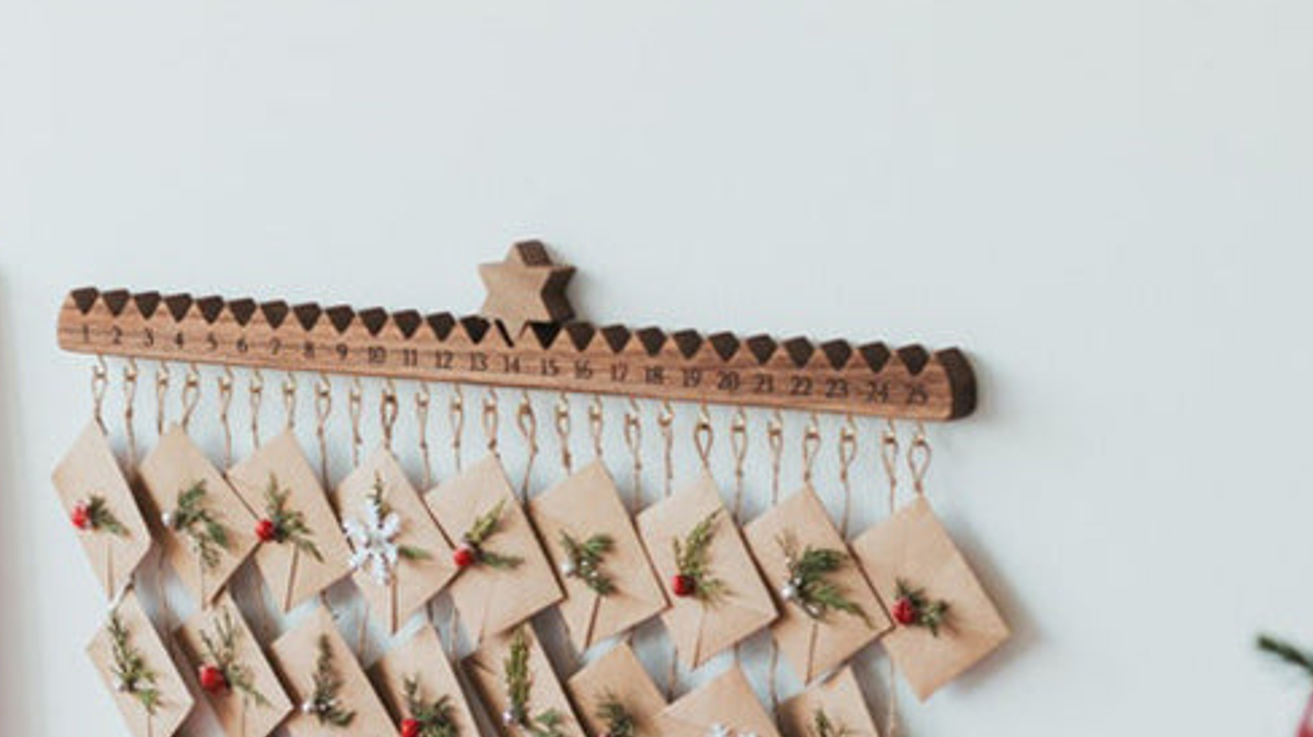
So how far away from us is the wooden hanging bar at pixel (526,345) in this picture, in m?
2.181 m
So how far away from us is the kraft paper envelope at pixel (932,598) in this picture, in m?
2.102 m
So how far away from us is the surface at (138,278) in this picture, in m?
2.308 m
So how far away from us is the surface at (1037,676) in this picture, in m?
2.100 m
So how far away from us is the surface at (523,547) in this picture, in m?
2.198 m
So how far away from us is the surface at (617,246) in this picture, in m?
2.182 m
